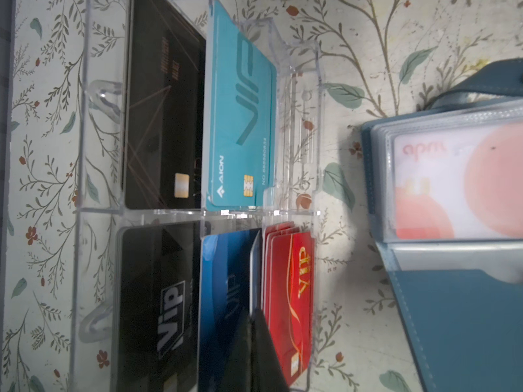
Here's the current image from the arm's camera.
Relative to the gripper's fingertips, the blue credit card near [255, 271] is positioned 0.4 cm right, 0.3 cm up and 2.5 cm forward.
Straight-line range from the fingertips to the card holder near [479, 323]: 10.1 cm.
